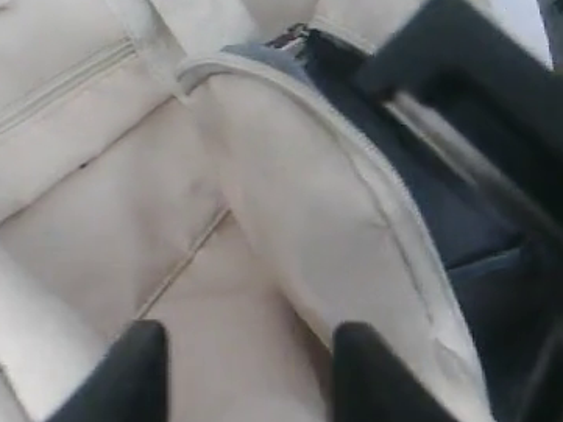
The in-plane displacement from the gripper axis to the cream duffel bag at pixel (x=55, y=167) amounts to 8 centimeters left and 4 centimeters down.
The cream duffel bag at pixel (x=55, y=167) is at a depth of 32 centimeters.
